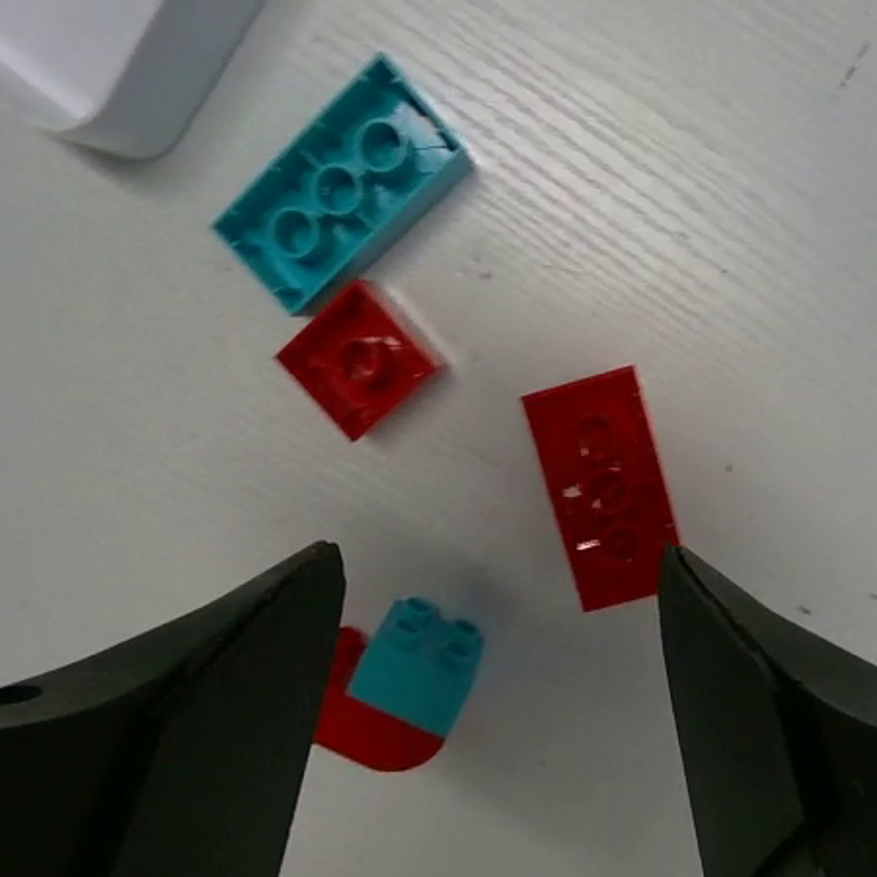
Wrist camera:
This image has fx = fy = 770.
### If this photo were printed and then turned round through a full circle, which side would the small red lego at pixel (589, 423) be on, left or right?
right

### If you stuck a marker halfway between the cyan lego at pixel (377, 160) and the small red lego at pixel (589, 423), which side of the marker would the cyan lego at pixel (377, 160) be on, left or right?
left

